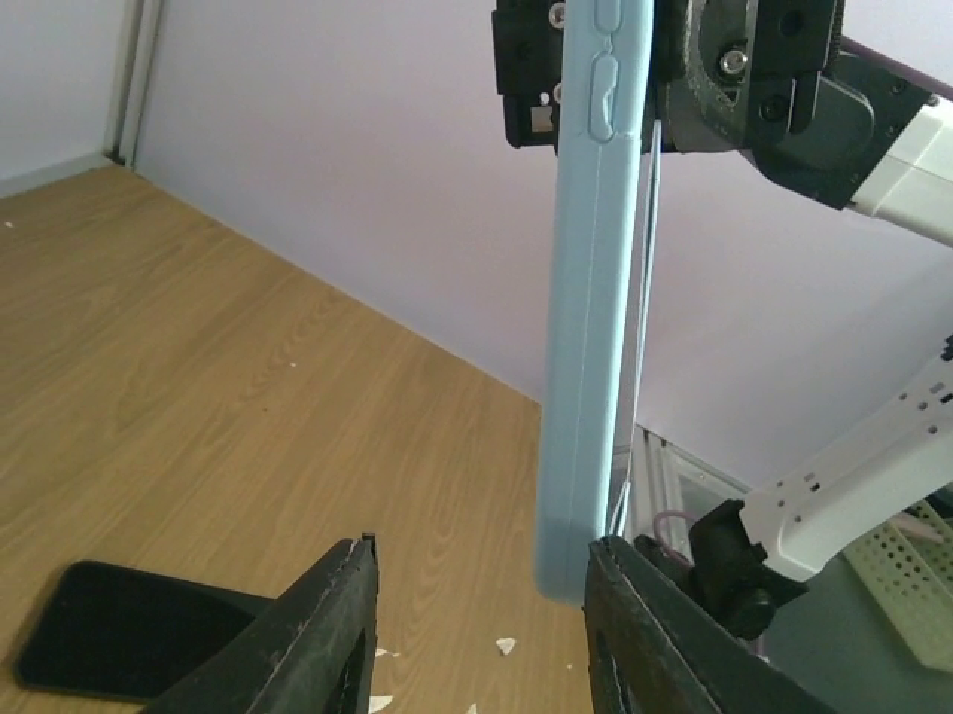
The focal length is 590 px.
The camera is 38.9 cm above the table.
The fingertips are 31.5 cm off the table.
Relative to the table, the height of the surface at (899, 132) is 41.3 cm.
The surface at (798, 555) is 16.6 cm above the table.
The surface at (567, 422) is 34.0 cm above the table.
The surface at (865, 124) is 40.8 cm above the table.
